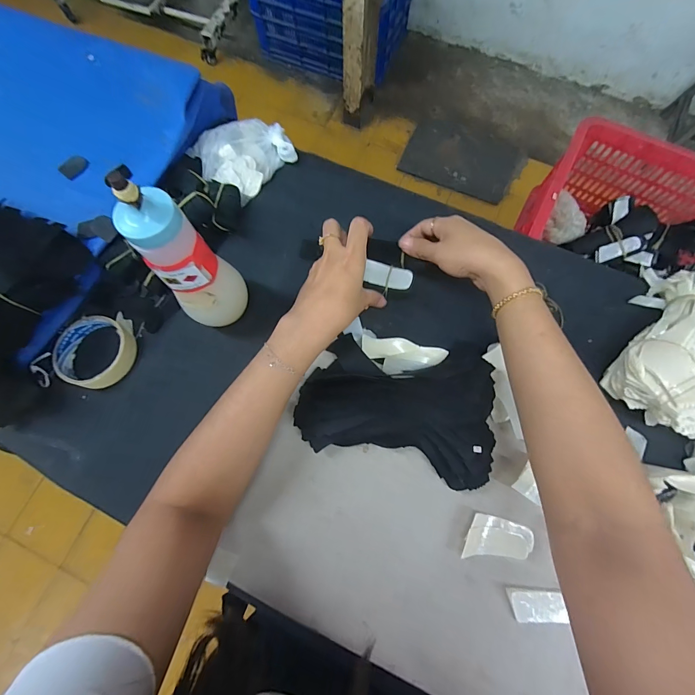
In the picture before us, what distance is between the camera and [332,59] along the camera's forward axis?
1.42 m

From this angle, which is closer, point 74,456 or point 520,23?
point 74,456

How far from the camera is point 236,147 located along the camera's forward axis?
46.8 cm

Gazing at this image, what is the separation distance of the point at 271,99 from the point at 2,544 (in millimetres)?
1799

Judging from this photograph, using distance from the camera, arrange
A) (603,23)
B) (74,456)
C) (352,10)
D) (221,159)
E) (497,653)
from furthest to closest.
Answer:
(603,23)
(352,10)
(221,159)
(74,456)
(497,653)

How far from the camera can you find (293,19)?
135.2 cm

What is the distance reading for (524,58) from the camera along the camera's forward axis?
1.47 meters

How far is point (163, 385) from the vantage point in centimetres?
38.3

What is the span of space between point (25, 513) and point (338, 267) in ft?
4.31

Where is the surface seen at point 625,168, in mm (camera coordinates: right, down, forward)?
(555, -357, 687)

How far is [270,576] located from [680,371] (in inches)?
17.85

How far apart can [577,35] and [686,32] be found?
33.8 centimetres

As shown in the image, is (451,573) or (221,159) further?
(221,159)

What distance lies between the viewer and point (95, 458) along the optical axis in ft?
1.23

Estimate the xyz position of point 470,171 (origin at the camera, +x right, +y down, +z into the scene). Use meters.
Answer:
(0.480, -0.685, 1.339)

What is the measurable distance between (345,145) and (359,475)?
143.2 cm

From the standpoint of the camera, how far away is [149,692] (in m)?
0.20

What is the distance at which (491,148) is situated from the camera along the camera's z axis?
4.509 feet

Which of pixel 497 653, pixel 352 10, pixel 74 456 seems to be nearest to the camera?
pixel 497 653

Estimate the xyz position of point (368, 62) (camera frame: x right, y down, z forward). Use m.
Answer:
(0.080, -1.062, 1.283)

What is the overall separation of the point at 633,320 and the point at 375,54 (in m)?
1.38

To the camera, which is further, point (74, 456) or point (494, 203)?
point (494, 203)

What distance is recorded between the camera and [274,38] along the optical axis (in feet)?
4.71
